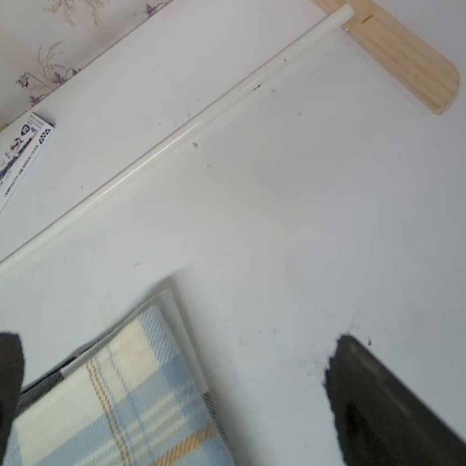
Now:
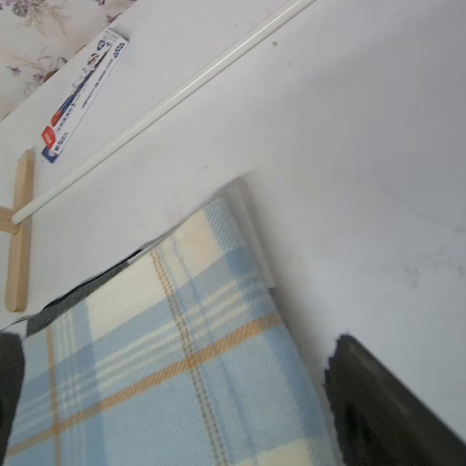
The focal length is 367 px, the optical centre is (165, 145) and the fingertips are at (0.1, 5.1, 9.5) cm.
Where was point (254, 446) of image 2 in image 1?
out of view
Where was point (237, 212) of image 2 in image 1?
[170, 318]
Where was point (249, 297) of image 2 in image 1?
[186, 409]
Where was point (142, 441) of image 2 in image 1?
out of view
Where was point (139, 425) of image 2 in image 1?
out of view
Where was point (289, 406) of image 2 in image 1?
out of view
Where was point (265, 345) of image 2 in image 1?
[203, 459]
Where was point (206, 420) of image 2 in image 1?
out of view
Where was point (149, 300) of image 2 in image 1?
[86, 418]
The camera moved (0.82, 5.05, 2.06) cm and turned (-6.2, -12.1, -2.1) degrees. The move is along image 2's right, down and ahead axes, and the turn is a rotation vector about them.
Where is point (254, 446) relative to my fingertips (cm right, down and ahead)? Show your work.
Same point in image 1: out of view, so can't triangulate
Depth by eye ≈ 21.2 cm
Right of the camera ≈ 5.1 cm
Down from the camera ≈ 16.2 cm
From the fingertips = (right, down, depth) − fingertips = (5.1, 16.2, 21.2) − (0.1, 5.1, 9.5) = (5.0, 11.1, 11.7) cm
Between the fingers? no
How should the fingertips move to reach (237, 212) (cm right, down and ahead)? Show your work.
Same point in image 1: (170, 318)
Lens distortion: small, but non-square pixels can throw off triangulation
Depth by eye ≈ 28.4 cm
Right of the camera ≈ 5.6 cm
Down from the camera ≈ 4.9 cm
From the fingertips = (right, down, depth) − fingertips = (5.6, 4.9, 28.4) − (0.1, 5.1, 9.5) = (5.5, -0.2, 18.9) cm
Between the fingers? no
